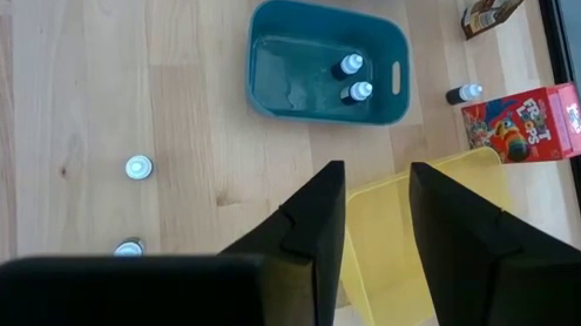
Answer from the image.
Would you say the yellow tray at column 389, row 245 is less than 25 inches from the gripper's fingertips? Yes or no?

Yes.

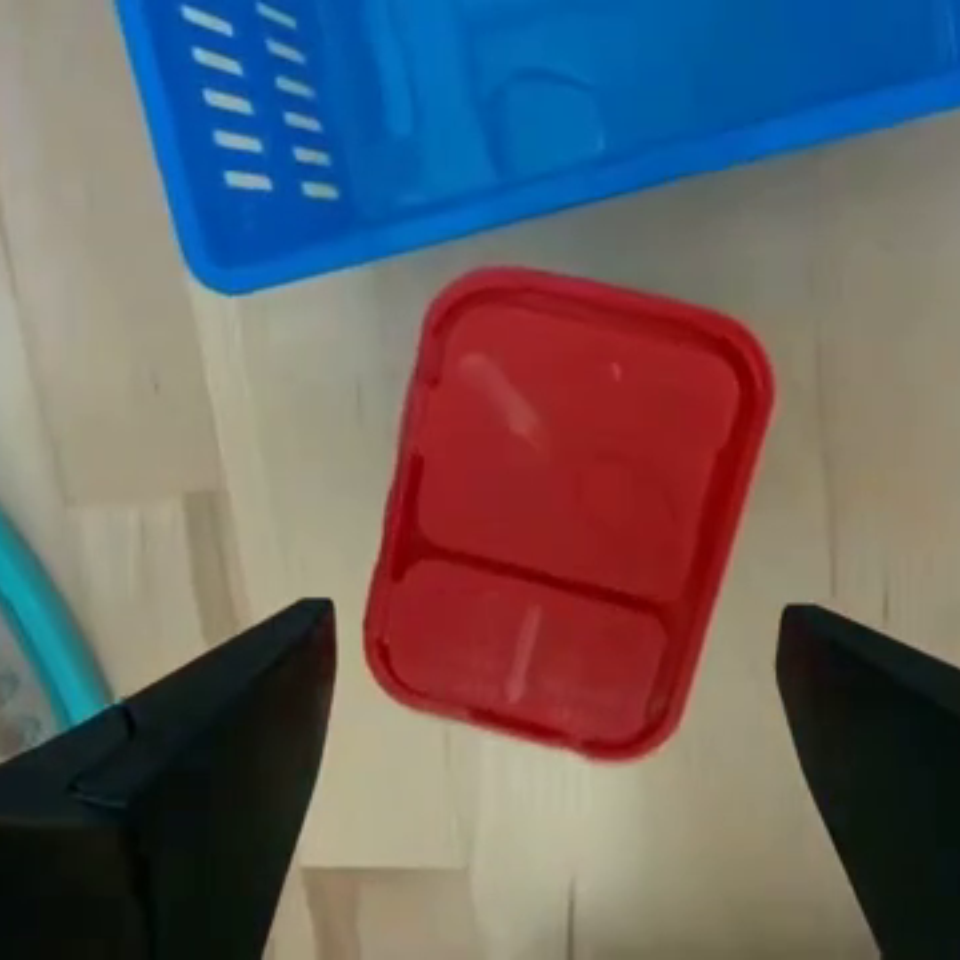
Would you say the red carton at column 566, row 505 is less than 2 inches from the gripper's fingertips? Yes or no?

Yes.

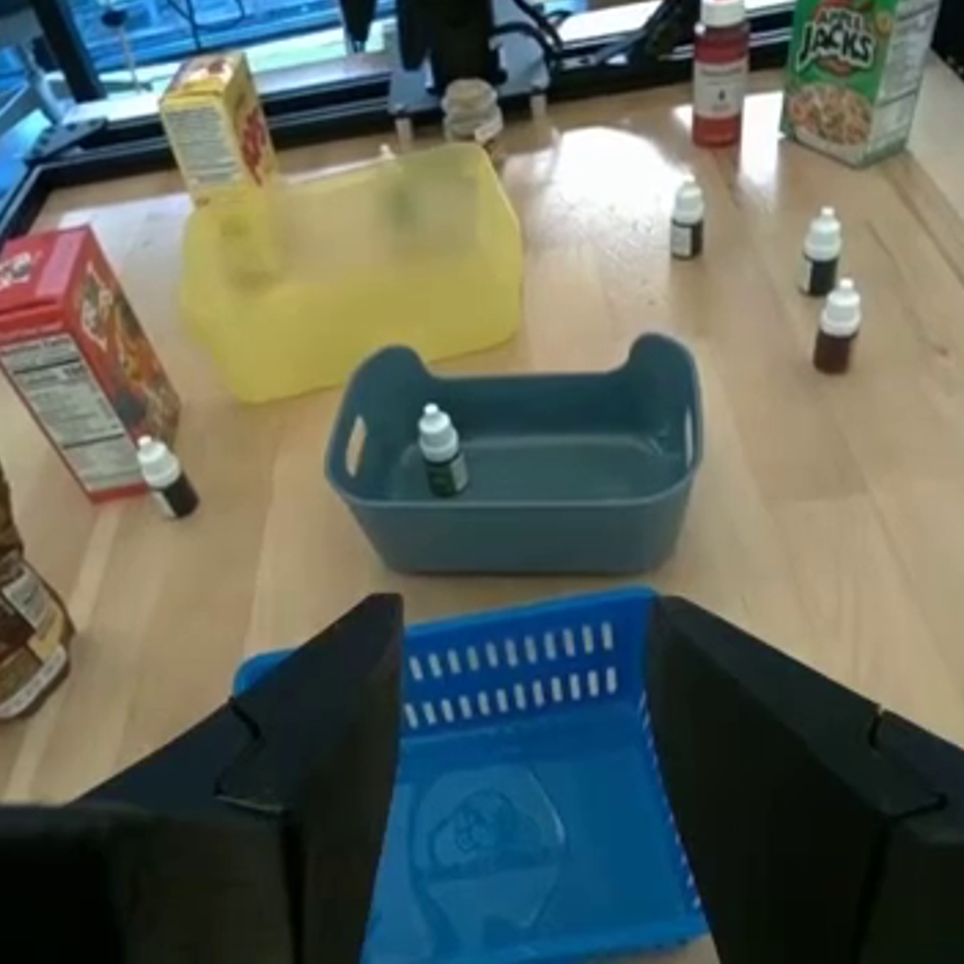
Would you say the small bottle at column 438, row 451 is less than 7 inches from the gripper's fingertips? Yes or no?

No.

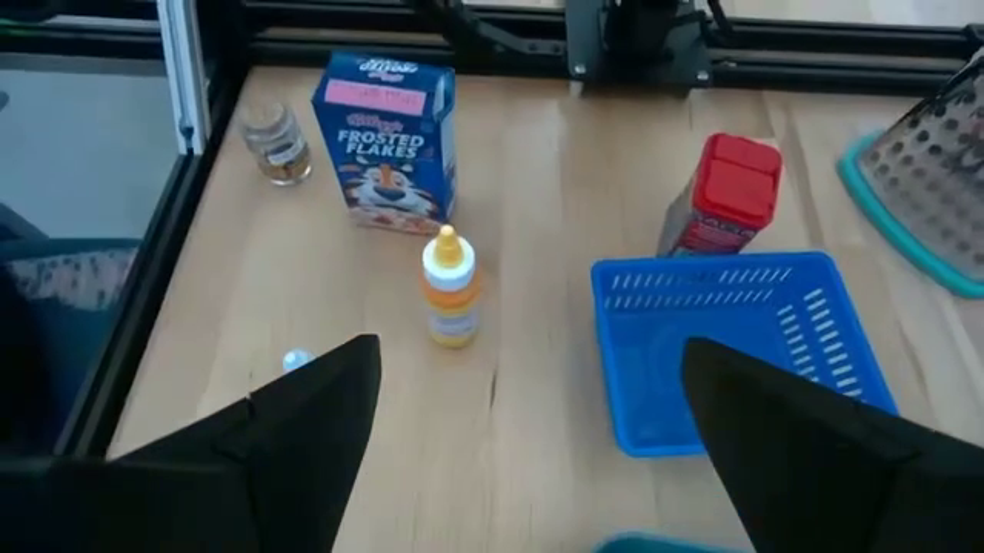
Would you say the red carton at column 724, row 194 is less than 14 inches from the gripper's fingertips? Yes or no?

Yes.

